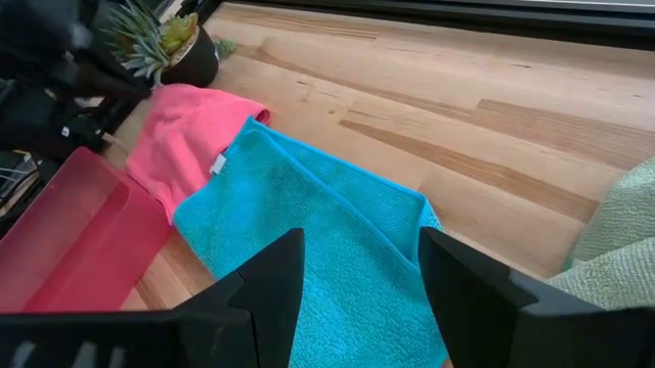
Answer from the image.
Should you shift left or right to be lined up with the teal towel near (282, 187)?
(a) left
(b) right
a
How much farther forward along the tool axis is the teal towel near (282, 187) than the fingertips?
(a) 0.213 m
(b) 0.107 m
a
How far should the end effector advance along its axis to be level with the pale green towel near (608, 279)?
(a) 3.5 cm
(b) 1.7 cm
a
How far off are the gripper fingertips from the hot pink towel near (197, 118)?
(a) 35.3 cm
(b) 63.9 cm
a
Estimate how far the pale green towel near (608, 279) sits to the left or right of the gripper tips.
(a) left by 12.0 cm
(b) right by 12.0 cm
b
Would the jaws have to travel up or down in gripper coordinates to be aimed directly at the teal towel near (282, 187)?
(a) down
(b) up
a
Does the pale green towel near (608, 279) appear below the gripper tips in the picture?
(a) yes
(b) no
a
